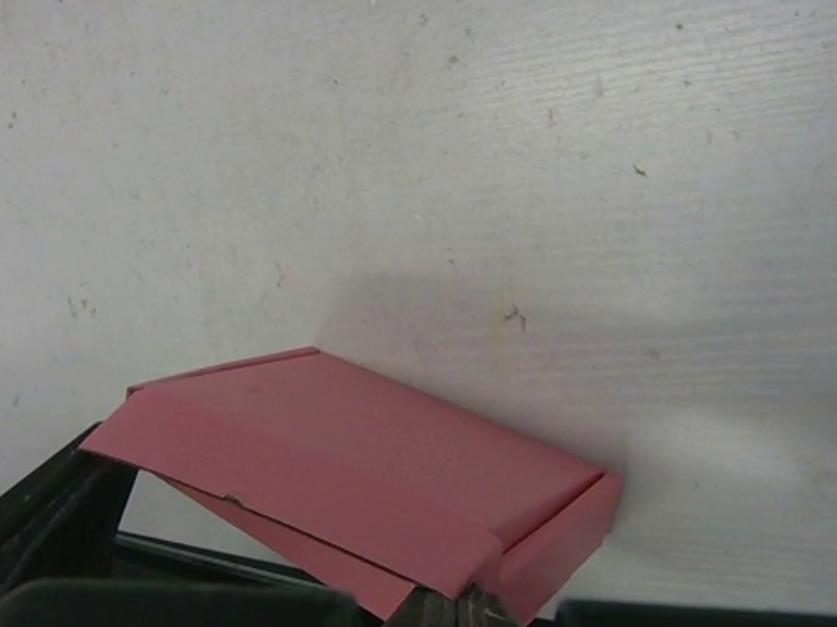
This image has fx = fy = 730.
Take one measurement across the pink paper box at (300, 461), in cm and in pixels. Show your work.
Physical size ≈ 13.4 cm
Endpoints: (131, 391), (570, 574)
Size in pixels = √((570 − 131)² + (574 − 391)²) = 476 px
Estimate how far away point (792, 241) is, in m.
0.184
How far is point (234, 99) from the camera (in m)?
0.278
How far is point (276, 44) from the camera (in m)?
0.263
